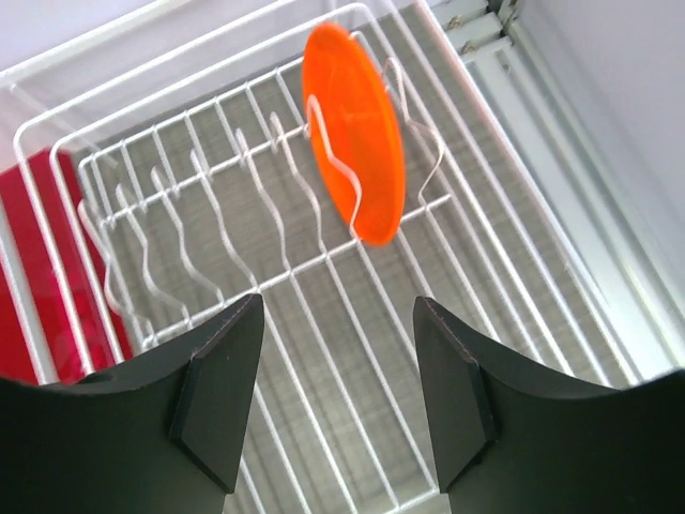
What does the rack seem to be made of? It seems to be made of white-coated metal wire.
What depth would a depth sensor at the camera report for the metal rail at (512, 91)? 39 centimetres.
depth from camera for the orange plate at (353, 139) 27 centimetres.
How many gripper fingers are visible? Two
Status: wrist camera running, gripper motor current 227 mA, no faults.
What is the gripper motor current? 227 mA
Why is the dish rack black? The rack isn't black; it's white.
